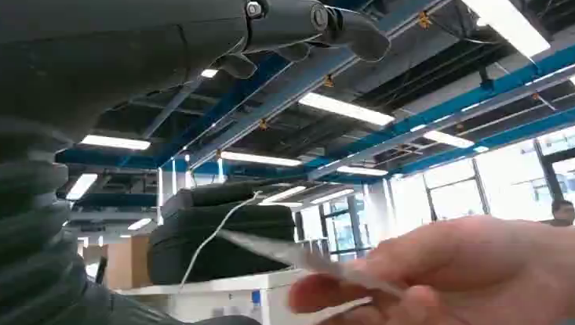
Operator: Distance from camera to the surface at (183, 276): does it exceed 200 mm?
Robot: yes
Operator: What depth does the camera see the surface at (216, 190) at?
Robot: 572 mm
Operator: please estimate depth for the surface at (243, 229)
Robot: 534 mm
